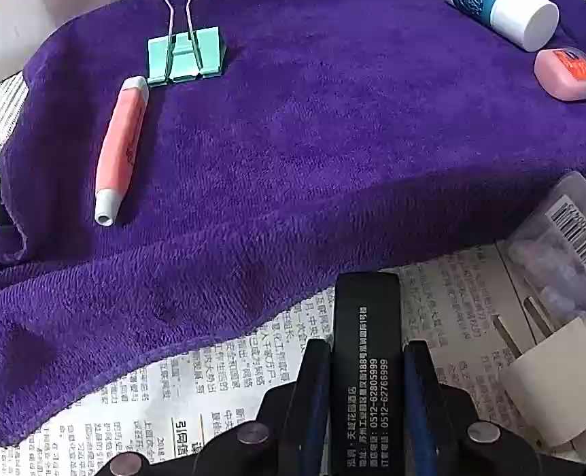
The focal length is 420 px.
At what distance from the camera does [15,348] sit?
4.30 inches

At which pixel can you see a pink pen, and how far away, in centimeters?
[121, 146], 16.5 centimeters

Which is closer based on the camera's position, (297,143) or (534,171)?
(534,171)

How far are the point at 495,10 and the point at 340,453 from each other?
0.238 m

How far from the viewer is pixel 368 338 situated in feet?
0.389

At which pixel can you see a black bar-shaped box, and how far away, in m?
(364,319), 0.122 m

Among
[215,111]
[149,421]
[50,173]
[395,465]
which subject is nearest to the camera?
[395,465]

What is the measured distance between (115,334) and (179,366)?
0.078 feet

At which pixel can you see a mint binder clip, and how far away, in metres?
(185, 50), 0.203 metres

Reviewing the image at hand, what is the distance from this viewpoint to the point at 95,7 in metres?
0.258

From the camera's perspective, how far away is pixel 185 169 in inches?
6.76

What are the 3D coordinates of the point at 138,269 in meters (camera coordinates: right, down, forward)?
(-0.043, 0.008, 0.110)

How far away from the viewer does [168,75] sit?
8.13 inches

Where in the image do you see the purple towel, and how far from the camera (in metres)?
[338, 115], 0.180 metres

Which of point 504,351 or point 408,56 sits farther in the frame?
point 408,56

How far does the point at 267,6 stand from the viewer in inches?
9.41

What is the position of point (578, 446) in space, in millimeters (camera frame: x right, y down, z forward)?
(87, 67, 97)

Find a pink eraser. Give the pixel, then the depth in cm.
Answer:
[568,71], 16.5 cm

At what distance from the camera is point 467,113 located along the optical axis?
174 millimetres

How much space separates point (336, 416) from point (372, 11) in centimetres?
23.4

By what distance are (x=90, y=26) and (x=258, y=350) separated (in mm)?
227

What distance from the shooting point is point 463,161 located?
0.158 m
